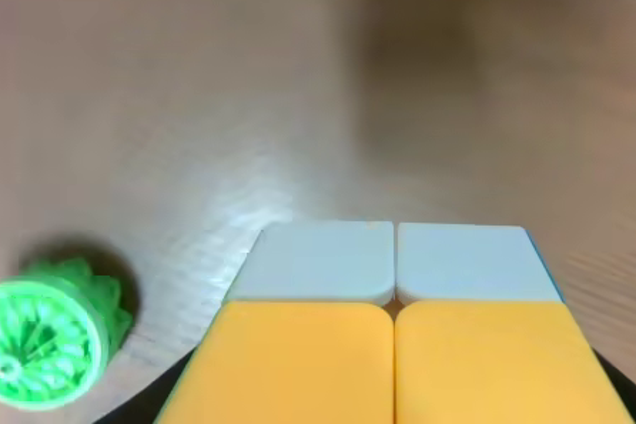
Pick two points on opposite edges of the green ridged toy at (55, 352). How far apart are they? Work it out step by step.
Physical size ≈ 5.3 cm
Edge pixels: (16, 276), (79, 397)
Apparent size = sqrt((79 - 16)^2 + (397 - 276)^2) = 136 px
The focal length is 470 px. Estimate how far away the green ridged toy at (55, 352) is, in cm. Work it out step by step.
Depth = focal length * physical size / apparent size = 470 * 5.3 / 136 = 18.3 cm
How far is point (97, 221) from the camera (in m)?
0.193
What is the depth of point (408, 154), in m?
0.199
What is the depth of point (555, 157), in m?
0.204
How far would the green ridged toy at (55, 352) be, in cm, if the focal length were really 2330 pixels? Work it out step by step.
Depth = focal length * physical size / apparent size = 2330 * 5.3 / 136 = 90.8 cm
